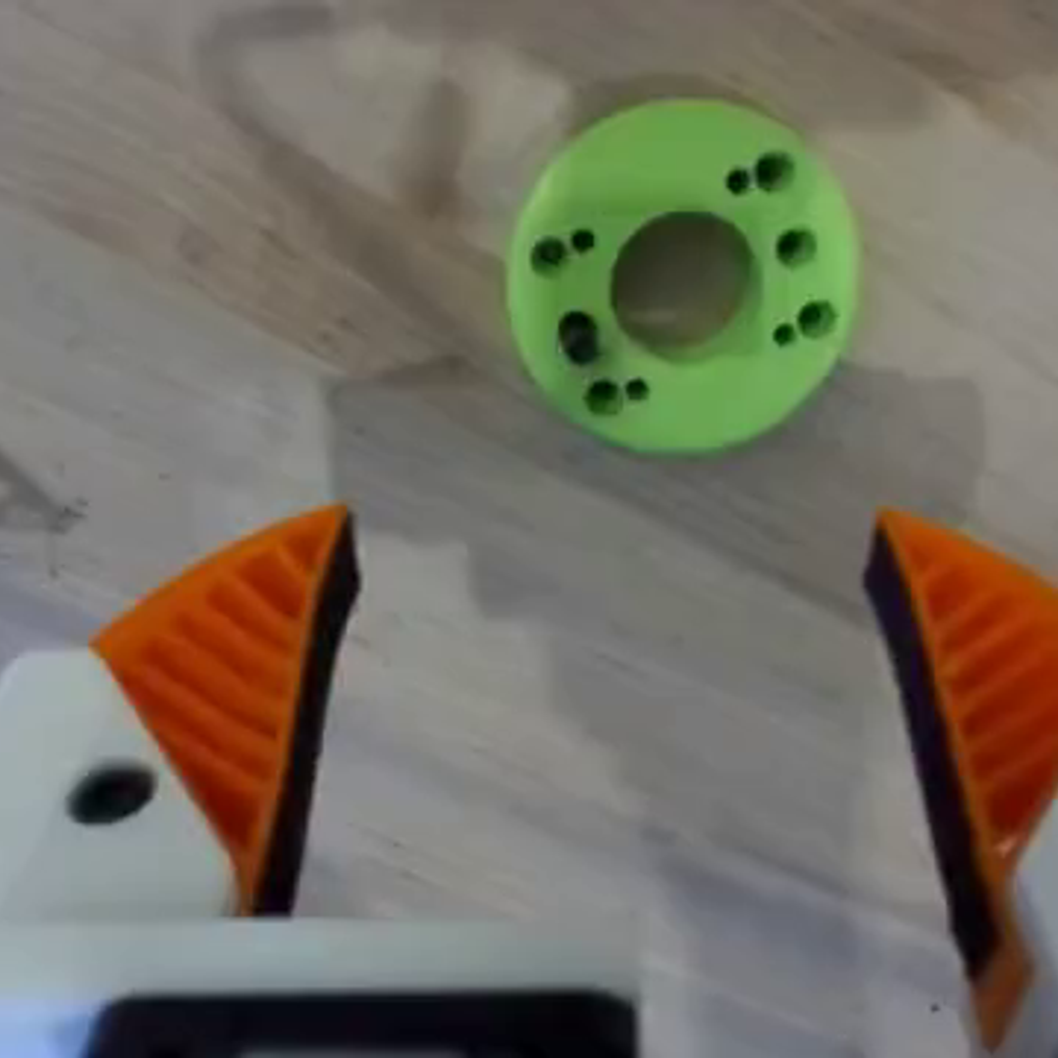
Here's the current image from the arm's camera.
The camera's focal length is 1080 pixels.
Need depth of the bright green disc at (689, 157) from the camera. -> Approximately 26 centimetres
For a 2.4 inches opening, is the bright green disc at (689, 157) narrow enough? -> Nope
